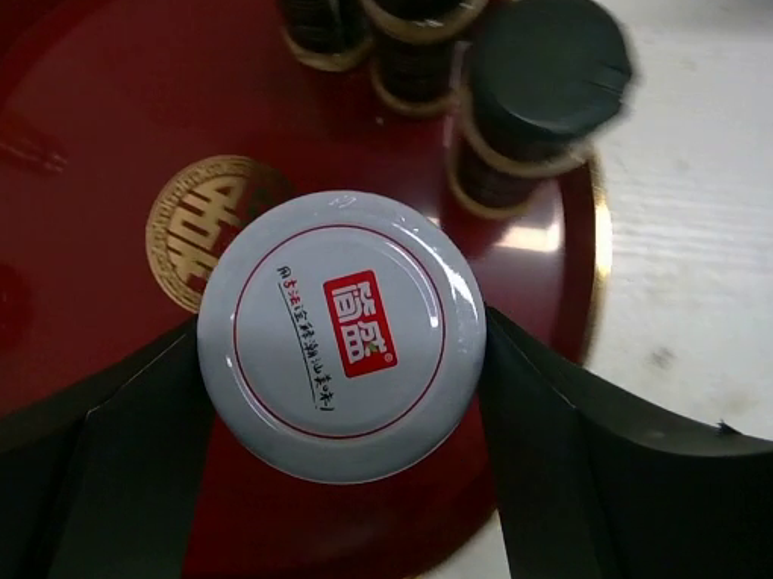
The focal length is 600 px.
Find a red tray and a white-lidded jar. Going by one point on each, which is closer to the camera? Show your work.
Red tray: pixel (123, 59), depth ≈ 27.1 cm
White-lidded jar: pixel (341, 317), depth ≈ 12.5 cm
Comparison: 12.5 < 27.1
Answer: white-lidded jar
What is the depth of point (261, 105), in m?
0.26
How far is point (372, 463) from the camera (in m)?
0.12
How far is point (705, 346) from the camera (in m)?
0.23
